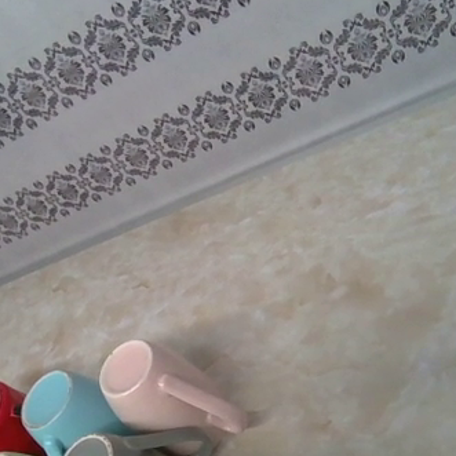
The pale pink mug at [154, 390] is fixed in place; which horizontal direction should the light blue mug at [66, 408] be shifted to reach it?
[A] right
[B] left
A
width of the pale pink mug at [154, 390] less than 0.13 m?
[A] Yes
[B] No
A
